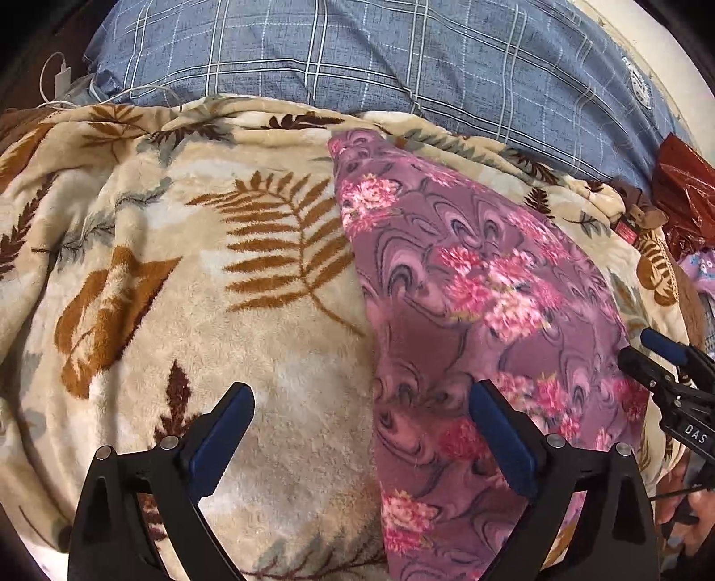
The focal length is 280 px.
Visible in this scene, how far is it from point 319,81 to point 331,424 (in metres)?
0.463

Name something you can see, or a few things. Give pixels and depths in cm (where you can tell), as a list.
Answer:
- charger [63,85]
- beige leaf-print blanket [179,277]: 18.8 cm
- blue plaid quilt [358,54]
- red plastic bag [688,197]

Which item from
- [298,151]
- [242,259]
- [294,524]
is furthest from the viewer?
[298,151]

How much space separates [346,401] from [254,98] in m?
0.447

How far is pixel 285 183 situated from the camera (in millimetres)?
263

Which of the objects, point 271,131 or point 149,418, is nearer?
point 149,418

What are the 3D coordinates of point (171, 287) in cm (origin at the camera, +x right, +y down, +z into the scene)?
(-14.7, -1.2, 18.3)

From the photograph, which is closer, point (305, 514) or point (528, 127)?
point (305, 514)

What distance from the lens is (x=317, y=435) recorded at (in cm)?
14.8

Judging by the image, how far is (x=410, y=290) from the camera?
0.142m

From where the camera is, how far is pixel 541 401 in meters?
0.113

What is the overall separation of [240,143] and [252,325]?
0.291 metres

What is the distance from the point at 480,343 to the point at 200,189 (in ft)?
0.991

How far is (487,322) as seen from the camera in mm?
135

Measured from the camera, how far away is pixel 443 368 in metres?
0.128

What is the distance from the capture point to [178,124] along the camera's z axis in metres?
0.288

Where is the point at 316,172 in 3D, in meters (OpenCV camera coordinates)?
(-0.044, -0.143, 0.278)

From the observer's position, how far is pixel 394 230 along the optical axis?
157 millimetres
